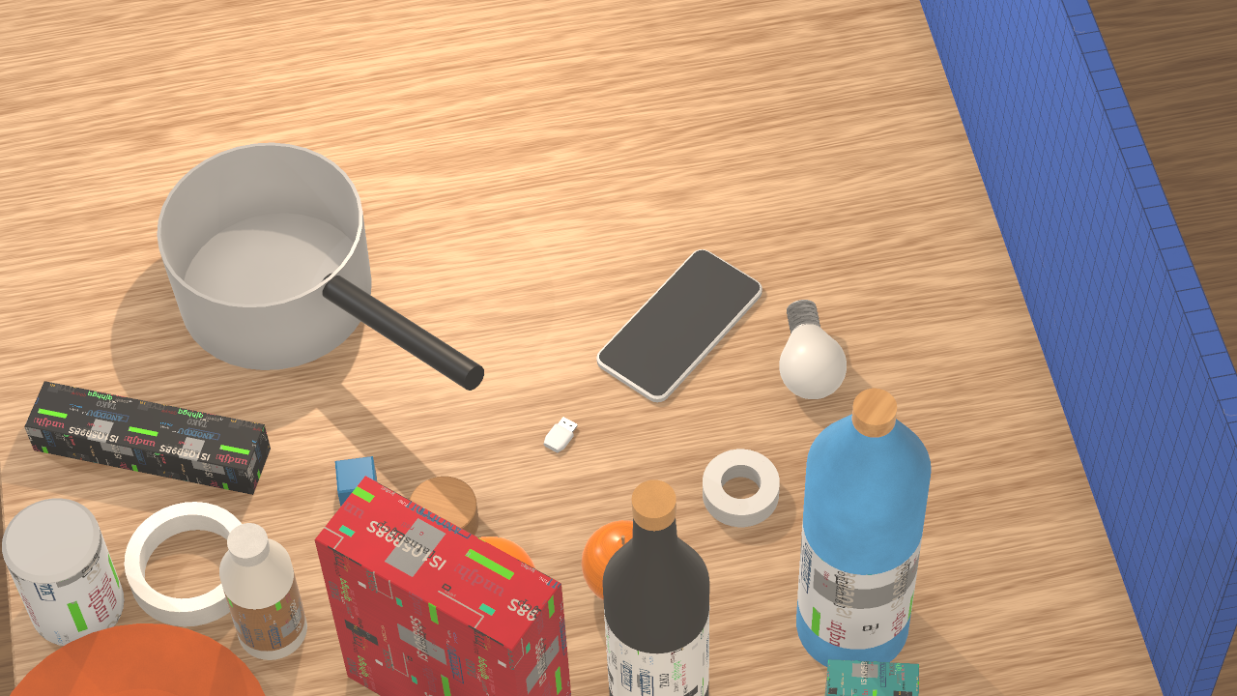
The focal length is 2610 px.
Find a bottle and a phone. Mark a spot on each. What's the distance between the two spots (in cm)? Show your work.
Bottle: at (861, 534), depth ≈ 183.5 cm
Phone: at (679, 325), depth ≈ 218.8 cm
Offset in the image plane ≈ 19.2 cm
Depth offset = 218.8 − 183.5 = 35.3 cm
Straight-line distance = √(offset in the image plane² + depth offset²) = √(19.2² + 35.3²) = 40.2 cm
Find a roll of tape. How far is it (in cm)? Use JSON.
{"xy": [158, 535], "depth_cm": 208.1}
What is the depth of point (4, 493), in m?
2.122
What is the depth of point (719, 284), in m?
2.211
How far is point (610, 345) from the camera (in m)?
2.179
